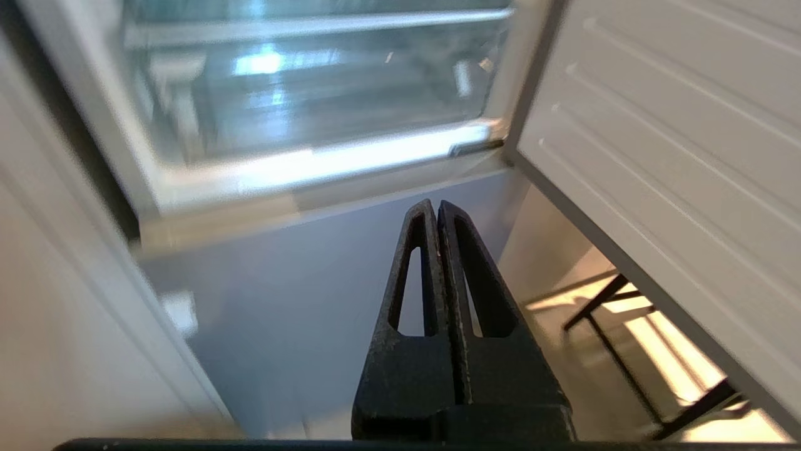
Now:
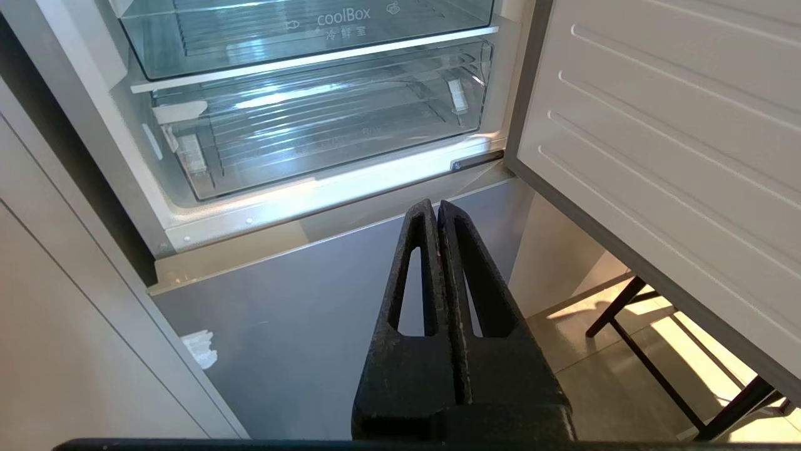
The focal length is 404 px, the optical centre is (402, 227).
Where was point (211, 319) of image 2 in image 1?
[195, 285]
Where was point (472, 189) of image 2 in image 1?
[469, 176]
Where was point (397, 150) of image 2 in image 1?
[396, 129]
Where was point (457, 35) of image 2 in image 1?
[471, 15]
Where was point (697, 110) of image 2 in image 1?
[706, 118]
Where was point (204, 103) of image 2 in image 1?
[200, 59]
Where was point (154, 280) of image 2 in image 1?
[137, 244]
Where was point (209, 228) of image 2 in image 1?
[197, 193]
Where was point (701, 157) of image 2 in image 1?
[704, 166]
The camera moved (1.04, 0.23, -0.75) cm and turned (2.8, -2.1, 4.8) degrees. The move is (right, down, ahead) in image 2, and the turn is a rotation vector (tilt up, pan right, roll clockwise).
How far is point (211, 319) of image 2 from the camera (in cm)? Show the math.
In image 1: (195, 285)
Lens distortion: small
Without the rotation = (195, 285) rotated by (-2.8, 2.1, -4.8) degrees = (218, 321)
Parallax in x = 218 - 211 = 7 px, too small to triangulate
Depth by eye ~ 55.5 cm
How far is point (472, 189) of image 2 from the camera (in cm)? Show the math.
In image 1: (469, 176)
Lens distortion: small
Without the rotation = (469, 176) rotated by (-2.8, 2.1, -4.8) degrees = (480, 190)
Parallax in x = 480 - 472 = 8 px, too small to triangulate
Depth by eye ~ 63.0 cm
